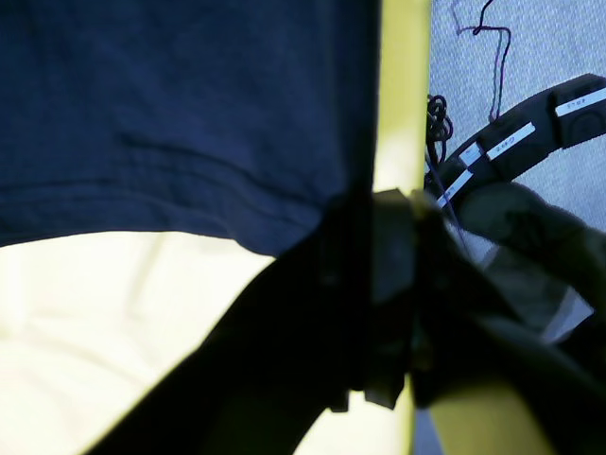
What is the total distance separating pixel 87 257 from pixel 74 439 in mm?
110

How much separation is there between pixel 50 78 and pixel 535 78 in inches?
34.07

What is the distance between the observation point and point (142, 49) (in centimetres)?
18.1

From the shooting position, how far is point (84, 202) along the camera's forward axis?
20.8cm

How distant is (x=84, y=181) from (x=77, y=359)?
3.88 inches

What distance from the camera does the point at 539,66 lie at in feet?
2.83

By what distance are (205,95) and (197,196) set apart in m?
0.04

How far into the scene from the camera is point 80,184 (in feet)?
0.67

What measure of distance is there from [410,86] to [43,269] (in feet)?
0.56

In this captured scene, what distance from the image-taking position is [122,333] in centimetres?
25.0

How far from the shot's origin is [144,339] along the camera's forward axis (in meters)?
0.25

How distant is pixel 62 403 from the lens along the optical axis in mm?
268

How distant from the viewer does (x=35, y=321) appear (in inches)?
9.69

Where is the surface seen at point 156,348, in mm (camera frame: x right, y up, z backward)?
(-68, -58, -253)

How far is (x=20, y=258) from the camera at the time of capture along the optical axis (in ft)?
0.76

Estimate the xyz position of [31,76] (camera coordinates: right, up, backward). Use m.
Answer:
(-0.091, 0.051, -0.191)

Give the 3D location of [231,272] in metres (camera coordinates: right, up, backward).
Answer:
(-0.031, -0.021, -0.235)

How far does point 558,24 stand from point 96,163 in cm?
87.3
